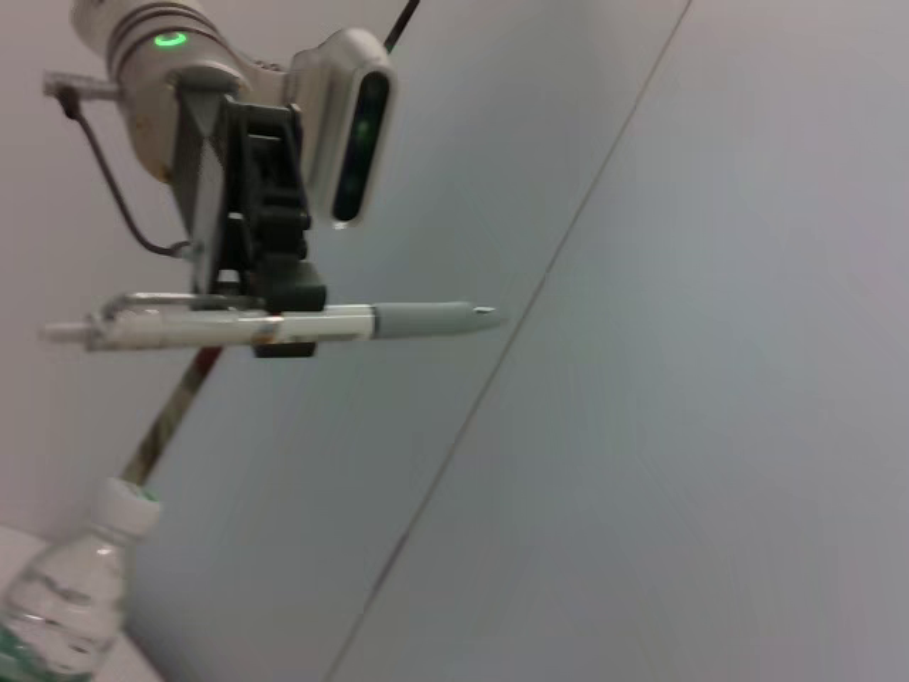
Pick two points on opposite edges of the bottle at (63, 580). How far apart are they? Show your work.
Actual span ≈ 5.1 cm
Edges: (30, 564), (124, 611)
Apparent span = √((124 - 30)² + (611 - 564)²) = 105 px
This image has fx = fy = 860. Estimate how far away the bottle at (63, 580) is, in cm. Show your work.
Depth = focal length · actual span / apparent span = 860 · 5.1 / 105 = 41.8 cm
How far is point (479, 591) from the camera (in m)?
0.60
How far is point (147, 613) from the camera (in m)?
0.83
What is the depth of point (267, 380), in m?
0.89
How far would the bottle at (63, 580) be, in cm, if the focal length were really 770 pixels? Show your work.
Depth = focal length · actual span / apparent span = 770 · 5.1 / 105 = 37.4 cm
